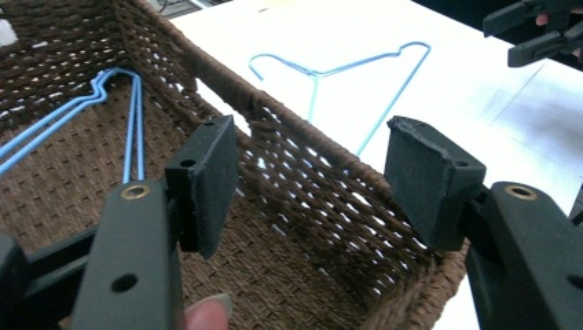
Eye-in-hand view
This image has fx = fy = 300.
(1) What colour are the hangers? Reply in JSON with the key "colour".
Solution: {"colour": "blue"}
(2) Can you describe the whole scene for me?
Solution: Dark gripper jaws are positioned on either side of the rim of a brown woven basket. One blue hanger is in the basket and another lies on the white surface beside it. A fingertip shows at the bottom edge, and part of another dark gripper-like device is visible at the top right.
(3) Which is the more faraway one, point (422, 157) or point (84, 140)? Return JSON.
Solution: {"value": "point (84, 140)"}
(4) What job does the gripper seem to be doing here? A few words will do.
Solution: Gripping or moving a woven container
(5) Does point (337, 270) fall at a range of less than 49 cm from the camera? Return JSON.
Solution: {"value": true}
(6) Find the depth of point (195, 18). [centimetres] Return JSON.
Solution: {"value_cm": 50.4}
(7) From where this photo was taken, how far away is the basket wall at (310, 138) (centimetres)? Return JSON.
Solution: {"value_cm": 17.5}
